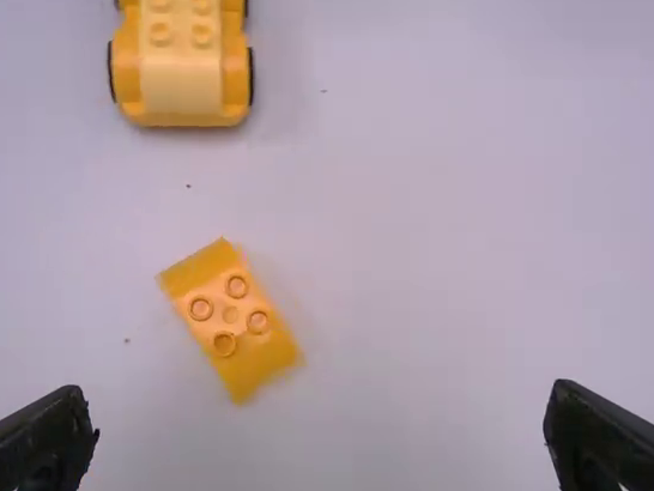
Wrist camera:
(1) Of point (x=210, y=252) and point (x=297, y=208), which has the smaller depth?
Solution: The nearer one is point (x=210, y=252).
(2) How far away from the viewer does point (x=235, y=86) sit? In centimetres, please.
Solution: 19.1 cm.
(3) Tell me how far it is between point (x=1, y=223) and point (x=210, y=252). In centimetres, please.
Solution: roughly 8.6 cm
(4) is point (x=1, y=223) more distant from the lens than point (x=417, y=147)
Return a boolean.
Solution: False
